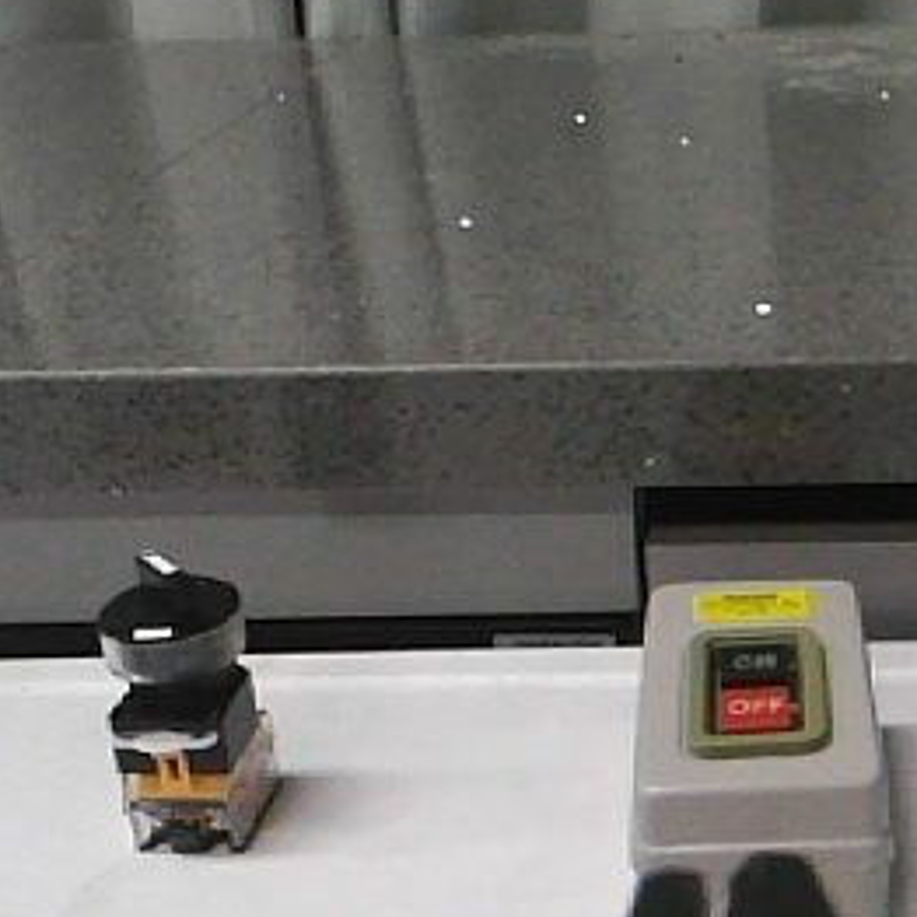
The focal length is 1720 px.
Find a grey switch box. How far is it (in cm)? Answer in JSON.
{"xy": [757, 715], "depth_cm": 40.0}
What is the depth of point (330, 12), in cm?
105.8
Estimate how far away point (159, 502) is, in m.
0.522
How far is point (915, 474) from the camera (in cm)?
50.0
